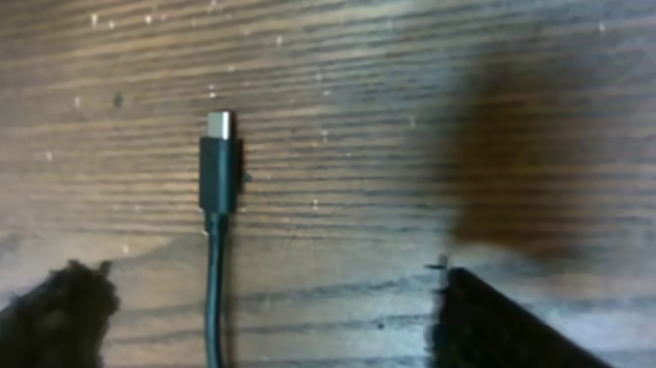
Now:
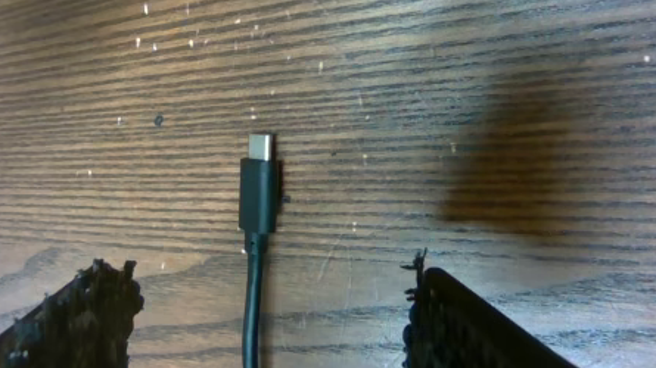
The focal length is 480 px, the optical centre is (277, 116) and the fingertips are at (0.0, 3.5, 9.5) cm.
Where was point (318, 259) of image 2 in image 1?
[280, 239]
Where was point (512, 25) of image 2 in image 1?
out of view
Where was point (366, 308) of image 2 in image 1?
[329, 286]
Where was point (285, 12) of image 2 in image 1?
out of view
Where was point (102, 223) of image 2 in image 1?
[63, 207]
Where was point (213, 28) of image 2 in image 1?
[170, 4]
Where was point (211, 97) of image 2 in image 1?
[170, 76]
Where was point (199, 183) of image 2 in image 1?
[160, 164]
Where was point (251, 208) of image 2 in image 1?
[210, 188]
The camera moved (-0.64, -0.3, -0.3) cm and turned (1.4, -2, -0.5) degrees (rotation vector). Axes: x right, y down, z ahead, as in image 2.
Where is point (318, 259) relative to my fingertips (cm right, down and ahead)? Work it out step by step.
Same point in image 1: (280, 239)
Lens distortion: small
Corrected for the turn = (280, 239) rotated by (-1.4, 2, 0.5) degrees = (296, 252)
Parallax in x = 296 - 318 = -22 px
Pixels from centre = 296 - 277 = 19 px
Depth = (focal length · move right - pixels from centre · move ahead) / parallax = (480 · (-0.64) - 19 · (-0.3)) / (-22) = (-307.2 - (-5.7)) / (-22) = -301.5 / (-22) = 13.7 cm
Right of the camera = (x - centre x) · depth / focal length = (318 - 277) · 13.7 / 480 = 1.2 cm
Down from the camera = (y - centre y) · depth / focal length = (259 - 116) · 13.7 / 480 = 4.1 cm
From the fingertips = (right, down, depth) - fingertips = (1.2, 4.1, 13.7) - (0.0, 3.5, 9.5) = (1.2, 0.6, 4.2) cm
Is that point where the fingertips would close? no
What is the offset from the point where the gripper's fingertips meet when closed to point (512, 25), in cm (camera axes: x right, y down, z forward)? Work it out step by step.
Same point in image 1: out of view, so can't triangulate
Estimated depth ≈ 10.7 cm
Right of the camera = (x - centre x) · depth / focal length = (512 - 277) · 10.7 / 480 = 5.2 cm
Down from the camera = (y - centre y) · depth / focal length = (25 - 116) · 10.7 / 480 = -2.0 cm
From the fingertips = (right, down, depth) - fingertips = (5.2, -2.0, 10.7) - (0.0, 3.5, 9.5) = (5.2, -5.5, 1.2) cm
Is that point where the fingertips would close? no
